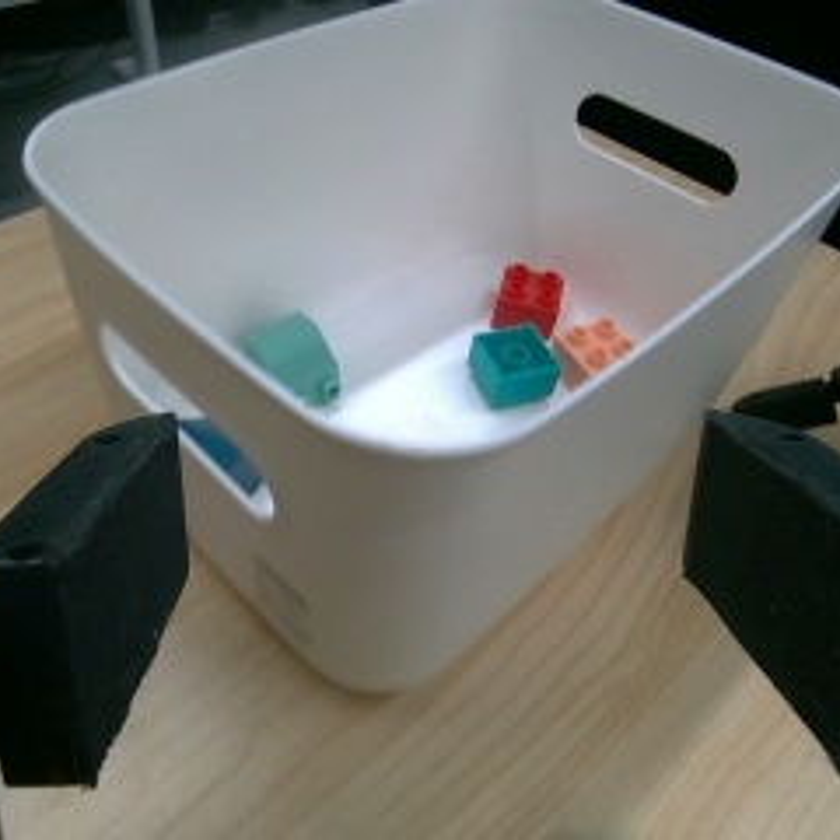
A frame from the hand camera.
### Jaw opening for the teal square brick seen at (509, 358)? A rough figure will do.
4 centimetres

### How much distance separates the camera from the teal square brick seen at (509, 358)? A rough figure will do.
35 centimetres

